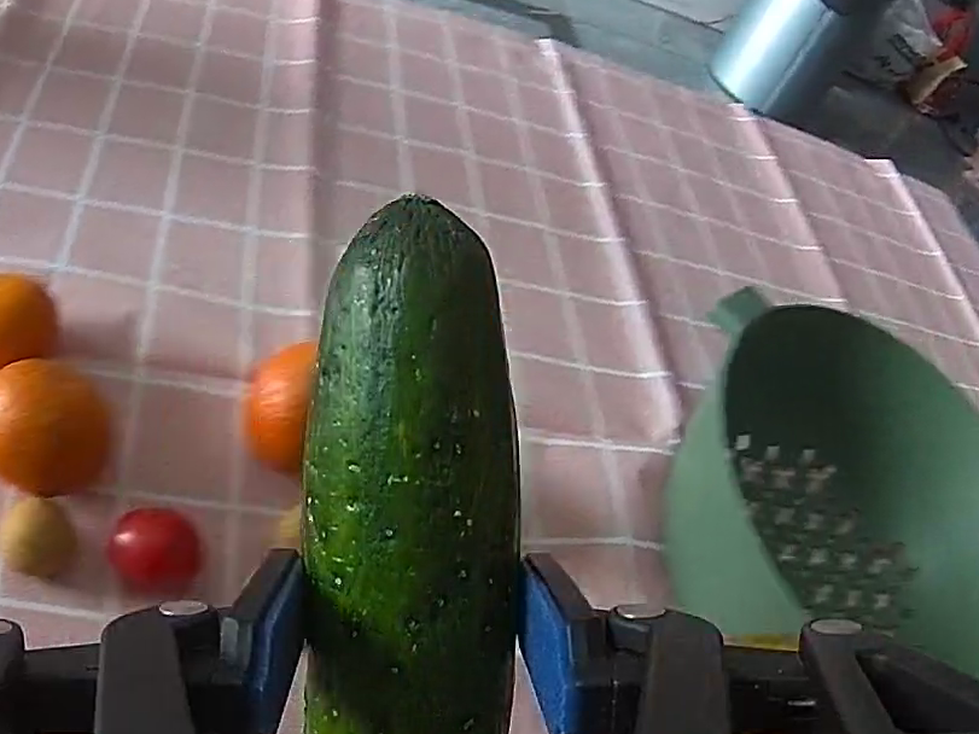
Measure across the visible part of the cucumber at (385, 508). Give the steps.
Physical size ≈ 3.3 cm
Opposite edges: (304, 508), (519, 508)
Size in pixels = 519 - 304 = 215 px
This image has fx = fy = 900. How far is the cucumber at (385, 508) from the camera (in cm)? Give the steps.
Depth = focal length · physical size / size in pixels = 900 · 3.3 / 215 = 13.8 cm
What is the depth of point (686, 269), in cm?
49.2
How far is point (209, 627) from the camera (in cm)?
10.8
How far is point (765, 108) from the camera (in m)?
1.654
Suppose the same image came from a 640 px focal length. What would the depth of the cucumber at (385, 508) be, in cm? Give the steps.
Depth = focal length · physical size / size in pixels = 640 · 3.3 / 215 = 9.8 cm
